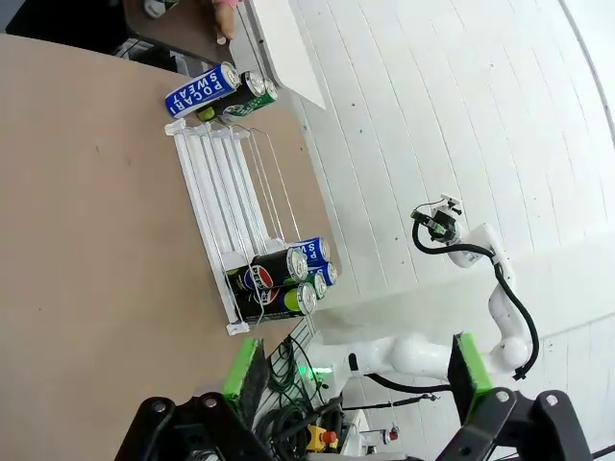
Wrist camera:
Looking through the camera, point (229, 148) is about 70.1 centimetres away.
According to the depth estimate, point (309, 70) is 151.8 centimetres from the camera.
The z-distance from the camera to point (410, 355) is 93.7 centimetres.
